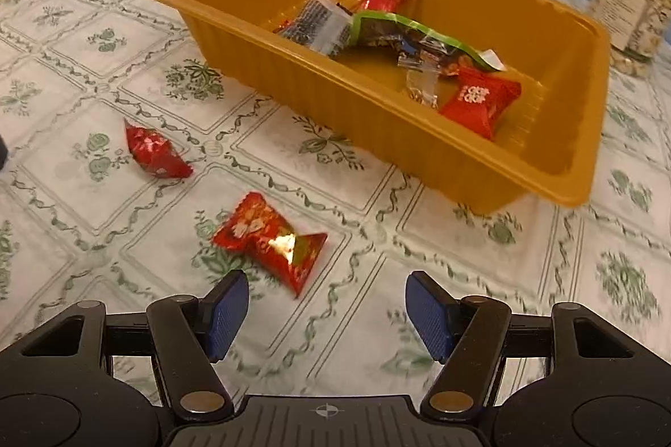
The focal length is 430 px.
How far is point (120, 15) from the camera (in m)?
0.317
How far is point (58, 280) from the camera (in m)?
0.162
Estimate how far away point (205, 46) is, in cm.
25.9
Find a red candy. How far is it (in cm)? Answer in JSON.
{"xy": [151, 150], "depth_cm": 19.8}
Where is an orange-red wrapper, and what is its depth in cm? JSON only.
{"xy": [256, 229], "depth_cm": 17.4}
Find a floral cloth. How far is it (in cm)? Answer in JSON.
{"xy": [666, 252], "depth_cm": 20.9}
